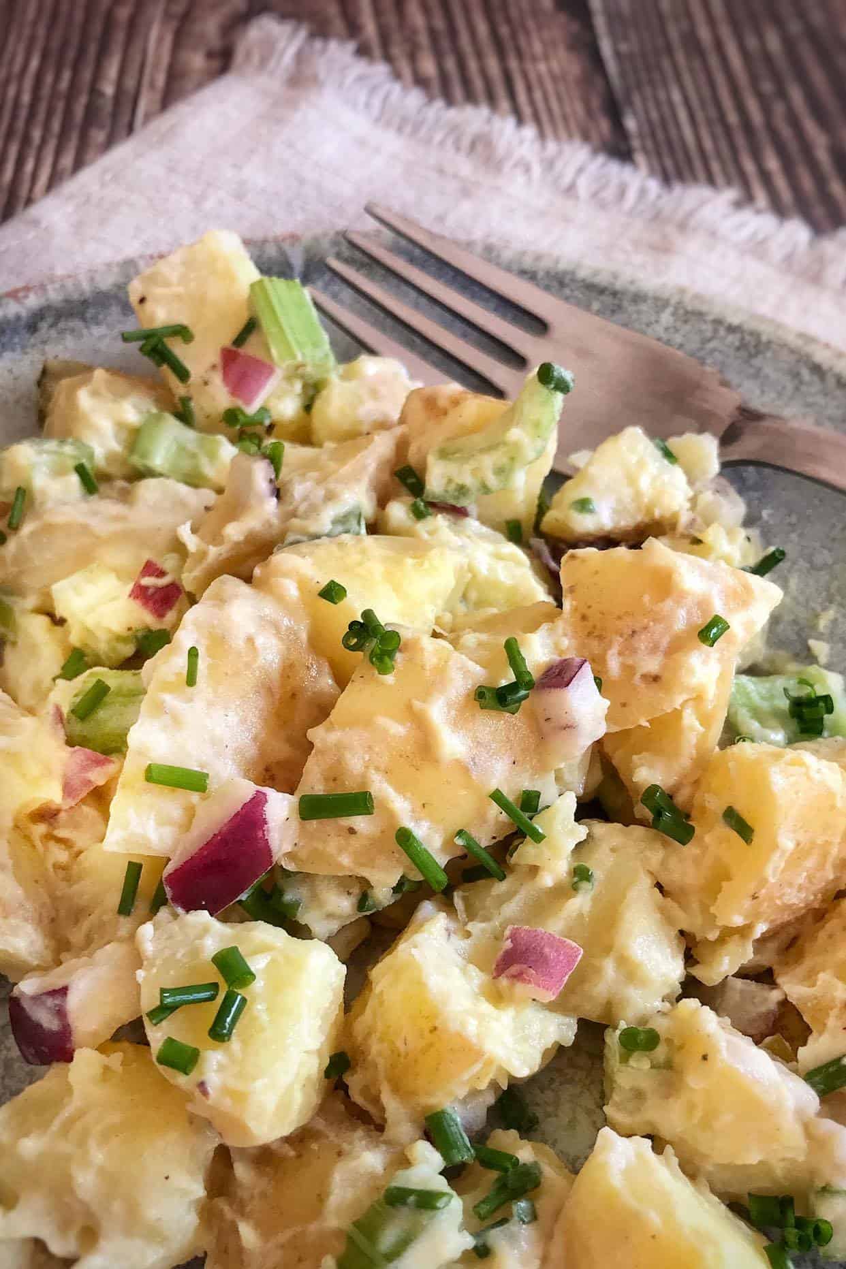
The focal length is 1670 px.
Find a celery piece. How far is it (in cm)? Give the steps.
Position in the image: (180, 452)
Endpoints: (135, 438), (227, 467)
Apparent span = √((227 - 135)² + (467 - 438)²) = 96 px
True span ≈ 1.4 cm
Depth = focal length · true span / apparent span = 1670 · 1.4 / 96 = 24.4 cm
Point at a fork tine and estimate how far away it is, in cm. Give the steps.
Position in the image: (471, 264)
Endpoints: (365, 205), (558, 312)
Apparent span = √((558 - 365)² + (312 - 205)²) = 221 px
True span ≈ 3.7 cm
Depth = focal length · true span / apparent span = 1670 · 3.7 / 221 = 28.0 cm
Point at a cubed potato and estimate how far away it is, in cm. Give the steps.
Position in the image: (220, 712)
Endpoints: (123, 852), (291, 608)
Apparent span = √((291 - 123)² + (852 - 608)²) = 296 px
True span ≈ 3.7 cm
Depth = focal length · true span / apparent span = 1670 · 3.7 / 296 = 20.9 cm
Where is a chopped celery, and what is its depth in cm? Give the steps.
Position in the image: (499, 443)
Endpoints: (431, 502), (572, 378)
Apparent span = √((572 - 431)² + (502 - 378)²) = 188 px
True span ≈ 2.6 cm
Depth = focal length · true span / apparent span = 1670 · 2.6 / 188 = 23.1 cm
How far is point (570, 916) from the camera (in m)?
0.206
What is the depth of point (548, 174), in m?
0.343
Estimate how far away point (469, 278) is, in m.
0.282
